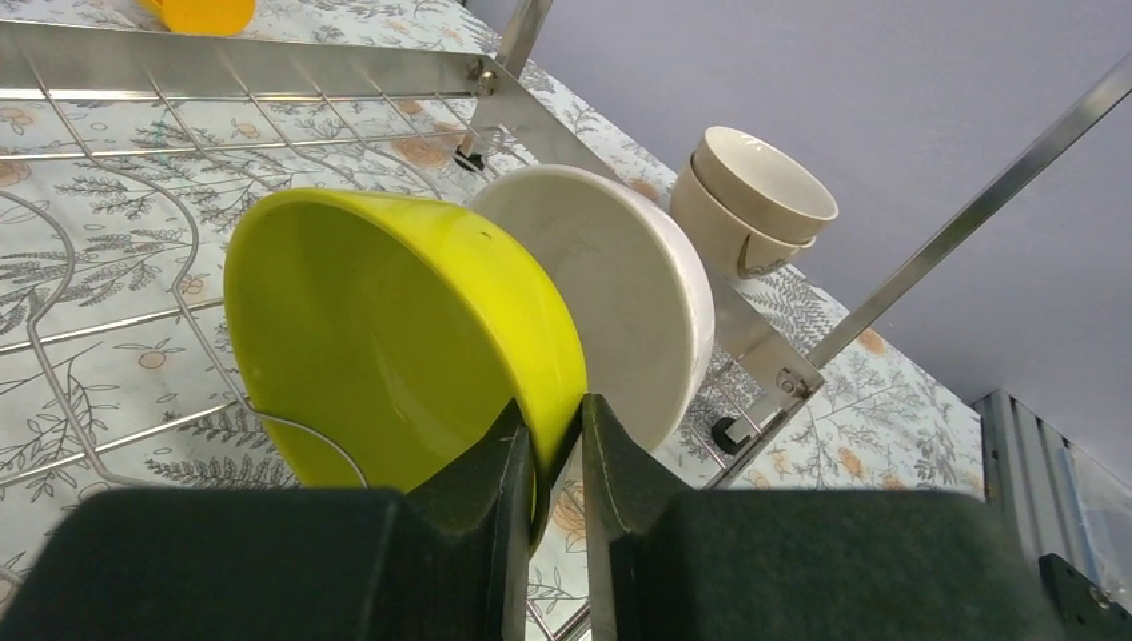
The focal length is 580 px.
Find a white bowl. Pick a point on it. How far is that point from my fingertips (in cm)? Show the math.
Where the fingertips would meet: at (560, 399), depth ≈ 14.9 cm
White bowl: at (628, 286), depth ≈ 18.1 cm
Ahead = object depth - fingertip depth = 18.1 - 14.9 = 3.2 cm
Right of the fingertips ≈ 2.1 cm
Down from the fingertips ≈ -3.1 cm
Straight-line distance = √(ahead² + right² + down²) = √(3.2² + 2.1² + (-3.1)²) = 4.9 cm
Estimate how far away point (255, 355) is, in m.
0.172
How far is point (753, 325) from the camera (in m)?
0.297
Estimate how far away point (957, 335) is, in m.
0.564
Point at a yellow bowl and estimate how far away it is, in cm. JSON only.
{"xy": [389, 335], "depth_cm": 18.4}
